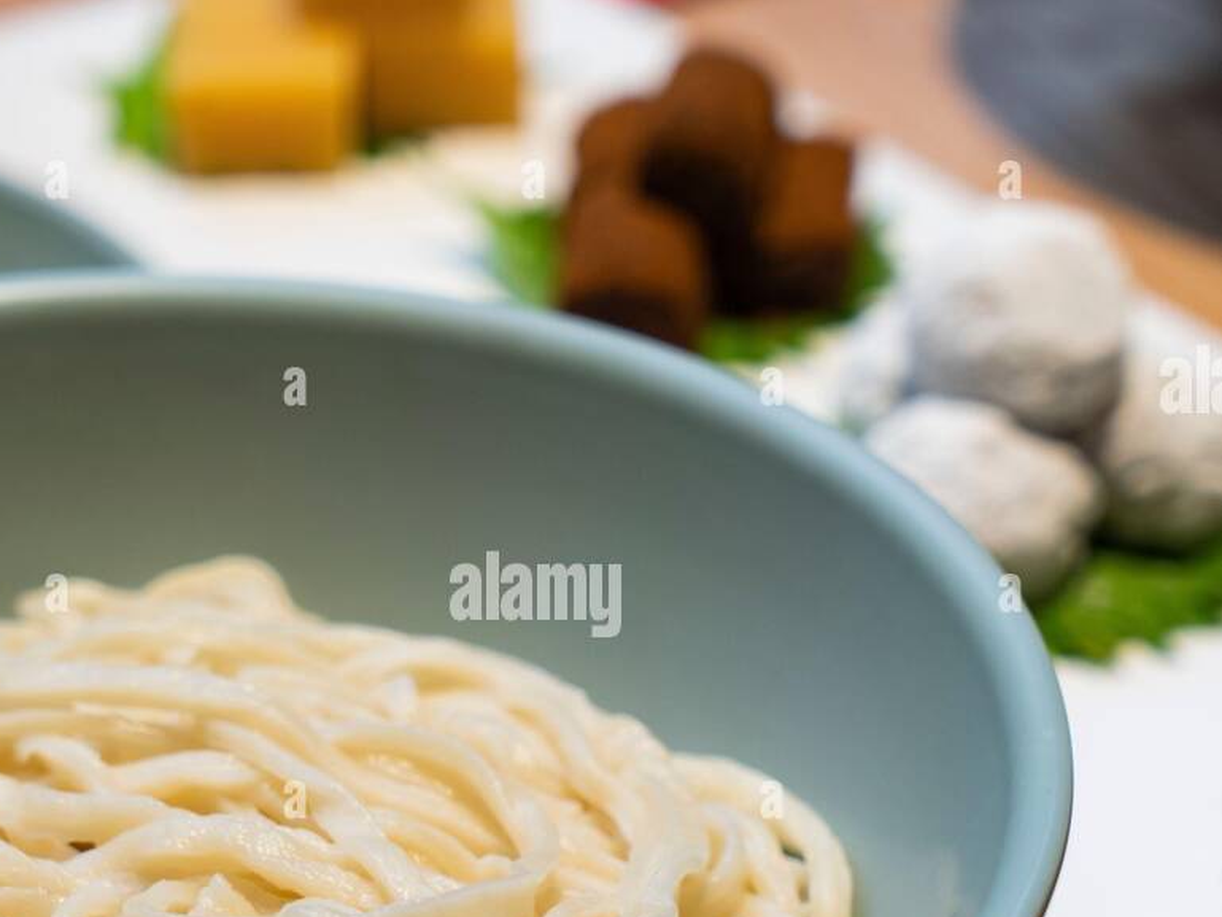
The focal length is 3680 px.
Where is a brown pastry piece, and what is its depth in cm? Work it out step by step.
Pixel: (712, 147)
Edge pixels: (712, 50), (714, 261)
Apparent size = sqrt((714 - 712)^2 + (261 - 50)^2) = 211 px
True size ≈ 3.8 cm
Depth = focal length * true size / apparent size = 3680 * 3.8 / 211 = 66.3 cm
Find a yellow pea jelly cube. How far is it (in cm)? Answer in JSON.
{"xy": [256, 69], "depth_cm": 69.8}
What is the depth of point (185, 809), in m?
0.487
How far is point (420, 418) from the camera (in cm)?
52.1
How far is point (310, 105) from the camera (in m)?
0.695
